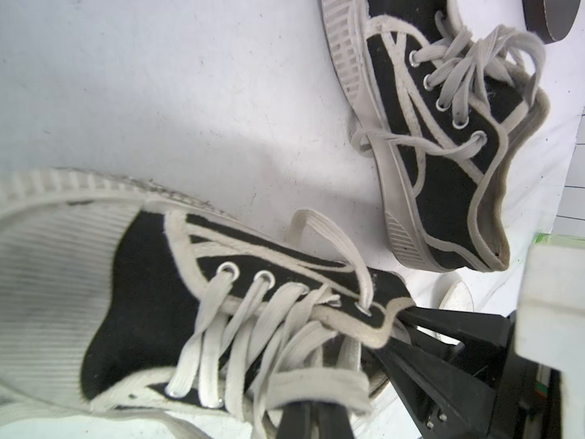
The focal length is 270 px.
<question>i need the depth for the shoe seen at (145,275)
Use a full sentence.</question>
<answer>In this image, the depth of the shoe seen at (145,275) is roughly 10.2 cm.</answer>
<question>How far off is the surface at (119,120) from whoever took this picture? Use a full sentence.</question>
<answer>The surface at (119,120) sits 12.4 cm from the camera.</answer>
<question>What is the distance between the shoe seen at (145,275) and the surface at (306,146), measured point to point? Use a full sentence.</question>
<answer>The shoe seen at (145,275) and the surface at (306,146) sit about 11.6 cm from each other.</answer>
<question>Which one is closer to the lens, the surface at (70,125) or the surface at (306,146), in this image? Use a full sentence.</question>
<answer>Between the surface at (70,125) and the surface at (306,146), the one closer to the camera is the surface at (70,125).</answer>
<question>Could you figure out which of the surface at (13,411) and the surface at (535,50) is farther away? Use a full sentence.</question>
<answer>Between the surface at (13,411) and the surface at (535,50), the object deeper in the scene is the surface at (535,50).</answer>
<question>Estimate depth: the surface at (490,180). Use a full sentence.</question>
<answer>The camera's distance to the surface at (490,180) comes out to 16.6 cm.</answer>
<question>Estimate the real-world distance between the surface at (70,125) and the surface at (143,180). Use a full sentence.</question>
<answer>Taking depth into account, the surface at (70,125) and the surface at (143,180) are 3.2 cm apart.</answer>
